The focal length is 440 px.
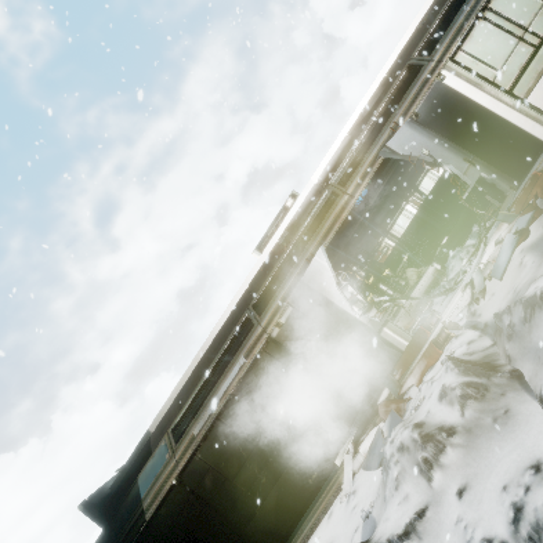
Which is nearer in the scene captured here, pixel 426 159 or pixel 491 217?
pixel 426 159

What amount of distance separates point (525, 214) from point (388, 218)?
10476 mm

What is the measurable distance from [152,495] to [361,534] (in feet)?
20.0

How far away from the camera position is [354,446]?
869 cm

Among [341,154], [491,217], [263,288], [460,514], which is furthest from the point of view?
[341,154]

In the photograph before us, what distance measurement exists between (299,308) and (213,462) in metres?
3.78

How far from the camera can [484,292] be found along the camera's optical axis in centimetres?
713

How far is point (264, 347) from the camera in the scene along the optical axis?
9.79m

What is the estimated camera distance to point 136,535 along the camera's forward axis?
1096 cm

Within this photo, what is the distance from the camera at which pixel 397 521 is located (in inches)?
200

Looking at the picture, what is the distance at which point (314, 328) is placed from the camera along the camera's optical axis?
9695 millimetres

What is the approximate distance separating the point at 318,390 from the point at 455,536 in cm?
520

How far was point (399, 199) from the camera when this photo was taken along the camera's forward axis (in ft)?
55.7

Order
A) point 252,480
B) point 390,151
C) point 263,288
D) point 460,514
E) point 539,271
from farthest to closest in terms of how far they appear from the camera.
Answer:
point 263,288 → point 252,480 → point 390,151 → point 539,271 → point 460,514

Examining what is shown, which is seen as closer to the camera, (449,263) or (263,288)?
(449,263)

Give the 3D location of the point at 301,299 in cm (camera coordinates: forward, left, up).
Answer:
(931, -69, -55)

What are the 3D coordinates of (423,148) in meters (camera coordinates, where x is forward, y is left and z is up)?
(8.22, -3.02, 2.44)

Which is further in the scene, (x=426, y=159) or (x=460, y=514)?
(x=426, y=159)

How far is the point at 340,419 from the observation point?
30.9 ft

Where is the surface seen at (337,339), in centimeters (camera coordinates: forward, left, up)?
(956, -149, -143)

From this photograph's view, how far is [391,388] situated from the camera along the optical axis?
8472mm

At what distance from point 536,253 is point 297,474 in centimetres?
662

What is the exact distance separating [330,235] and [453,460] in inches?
222
